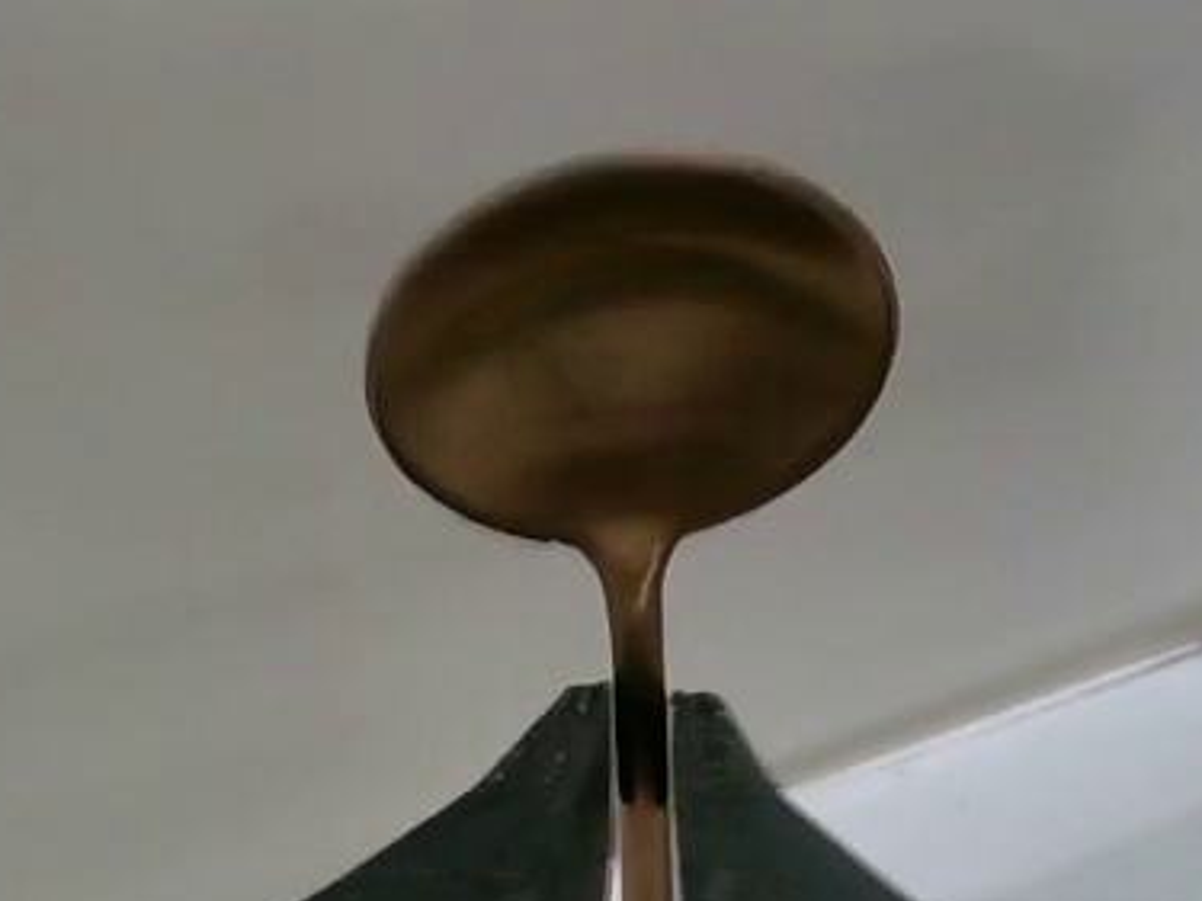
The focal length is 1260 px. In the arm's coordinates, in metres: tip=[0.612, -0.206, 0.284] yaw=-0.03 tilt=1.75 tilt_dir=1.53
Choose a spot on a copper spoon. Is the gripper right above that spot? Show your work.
Copper spoon: at (633, 344)
Spot straight below the gripper: (633, 715)
Error right in the image: about 0.003 m
Error up in the image: about 0.016 m
Image right, in the arm's axes = (cos(yaw), sin(yaw)) = (cos(-0.03), sin(-0.03)) = (1.000, -0.030)
Image up, in the arm's axes = (-sin(yaw), cos(yaw)) = (0.030, 1.000)
Move = error right * image right + error up * image up = 0.003 * (1.000, -0.030) + 0.016 * (0.030, 1.000) = (0.003, 0.016) m
New position = tip + move = (0.612, -0.206) + (0.003, 0.016) = (0.615, -0.190) m
Distance to move = sqrt(0.003^2 + 0.016^2) = 0.016 m
Lined up (within 0.02 m)? 0.016 < 0.02, so yes
